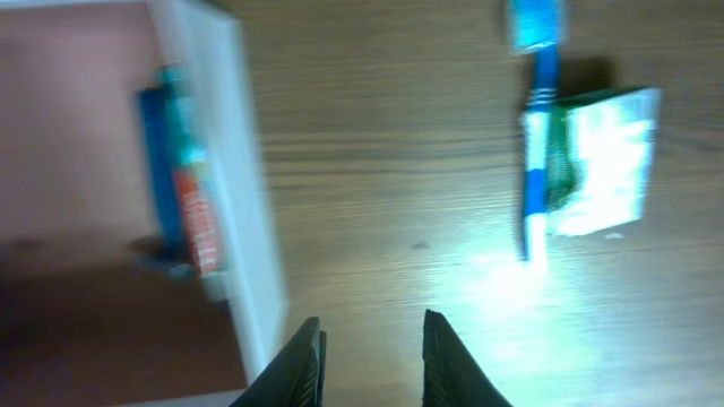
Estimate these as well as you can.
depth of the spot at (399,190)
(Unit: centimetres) 24.9 cm
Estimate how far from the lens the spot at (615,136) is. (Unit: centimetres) 21.2 cm
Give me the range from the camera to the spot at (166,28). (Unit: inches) 8.1 in
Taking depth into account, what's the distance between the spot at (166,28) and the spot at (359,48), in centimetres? 10.9 cm
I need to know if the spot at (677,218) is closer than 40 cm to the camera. yes
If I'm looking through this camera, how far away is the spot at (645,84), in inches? 9.3 in
